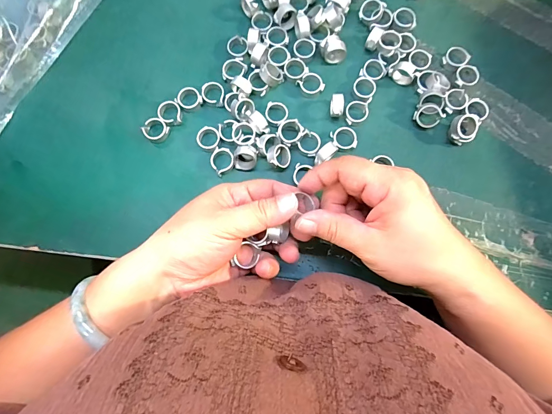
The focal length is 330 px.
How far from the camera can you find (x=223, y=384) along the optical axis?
14.3 cm

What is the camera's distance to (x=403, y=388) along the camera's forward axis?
5.76 inches

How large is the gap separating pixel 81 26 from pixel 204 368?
0.349 meters

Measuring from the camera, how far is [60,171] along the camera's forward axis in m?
0.297

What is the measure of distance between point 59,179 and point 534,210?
0.425 metres

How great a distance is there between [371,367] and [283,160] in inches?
7.37

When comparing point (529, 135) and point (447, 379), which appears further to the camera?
point (529, 135)

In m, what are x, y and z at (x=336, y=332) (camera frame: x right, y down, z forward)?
(0.033, 0.068, 0.180)

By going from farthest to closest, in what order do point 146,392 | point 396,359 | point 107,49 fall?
point 107,49
point 396,359
point 146,392

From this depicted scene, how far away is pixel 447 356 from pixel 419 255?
5.6cm

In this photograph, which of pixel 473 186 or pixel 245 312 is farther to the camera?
pixel 473 186

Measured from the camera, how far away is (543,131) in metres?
0.305

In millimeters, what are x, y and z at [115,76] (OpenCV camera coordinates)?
(-155, -126, 318)

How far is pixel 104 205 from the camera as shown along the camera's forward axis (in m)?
0.296

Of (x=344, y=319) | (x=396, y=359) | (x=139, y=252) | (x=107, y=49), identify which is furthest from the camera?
(x=107, y=49)

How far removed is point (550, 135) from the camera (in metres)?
0.304

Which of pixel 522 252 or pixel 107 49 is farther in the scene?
pixel 107 49

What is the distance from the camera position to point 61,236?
0.291 m

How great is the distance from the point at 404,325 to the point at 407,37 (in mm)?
269

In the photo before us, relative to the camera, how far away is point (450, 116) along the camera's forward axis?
30.4 cm

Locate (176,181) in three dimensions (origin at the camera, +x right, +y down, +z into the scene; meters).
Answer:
(-0.091, -0.023, 0.299)

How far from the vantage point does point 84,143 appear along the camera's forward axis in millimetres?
305

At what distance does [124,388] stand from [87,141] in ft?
0.793
